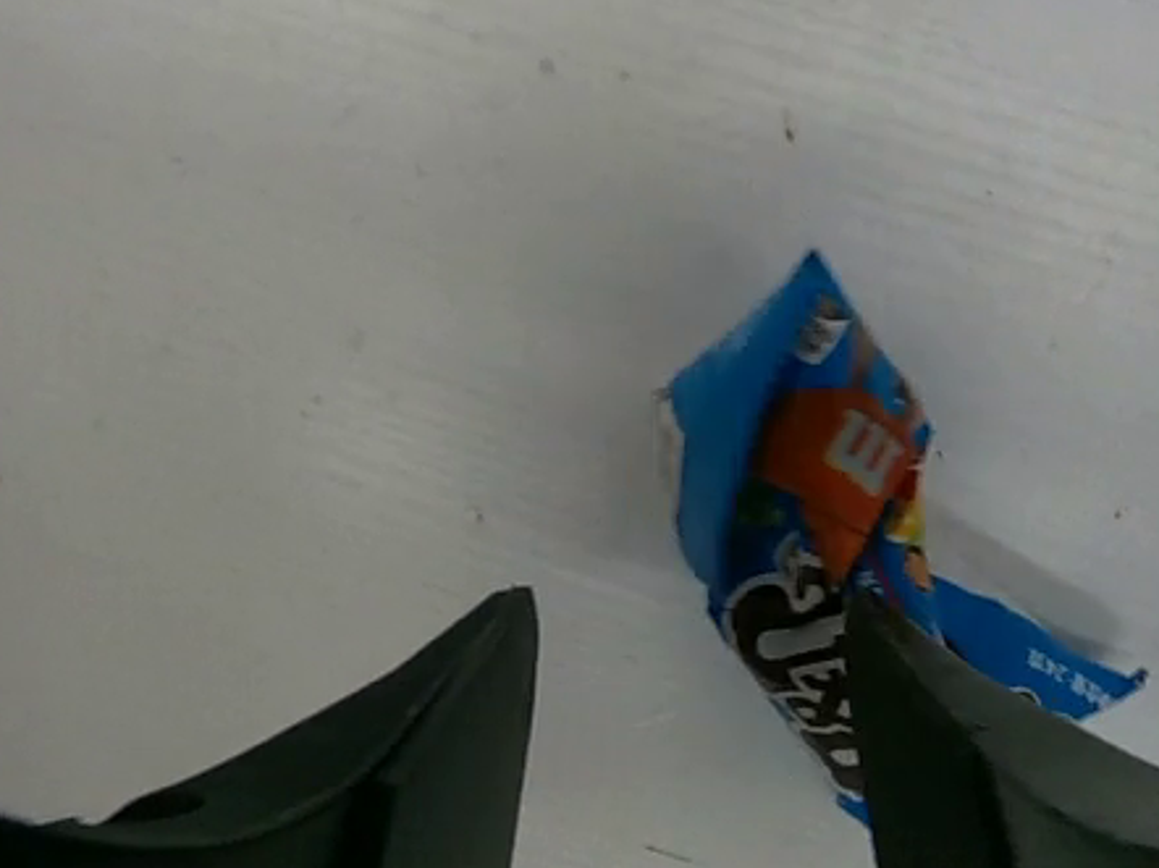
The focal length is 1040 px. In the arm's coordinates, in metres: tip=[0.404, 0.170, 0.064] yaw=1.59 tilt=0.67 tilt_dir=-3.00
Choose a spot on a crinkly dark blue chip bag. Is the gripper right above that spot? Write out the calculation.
Crinkly dark blue chip bag: at (793, 436)
Where the gripper would land: (696, 557)
Offset right in the image ≈ 0.014 m
Offset up in the image ≈ 0.022 m
Image right, in the arm's axes = (cos(yaw), sin(yaw)) = (cos(1.59), sin(1.59)) = (-0.019, 1.000)
Image up, in the arm's axes = (-sin(yaw), cos(yaw)) = (-1.000, -0.019)
Move = offset right × image right + offset up × image up = 0.014 × (-0.019, 1.000) + 0.022 × (-1.000, -0.019) = (-0.022, 0.014) m
Target = tip + move = (0.404, 0.170) + (-0.022, 0.014) = (0.382, 0.184) m
Distance to move = √((-0.022)² + 0.014²) = 0.026 m
Lined up (within 0.02 m)? 0.026 ≥ 0.02, so no
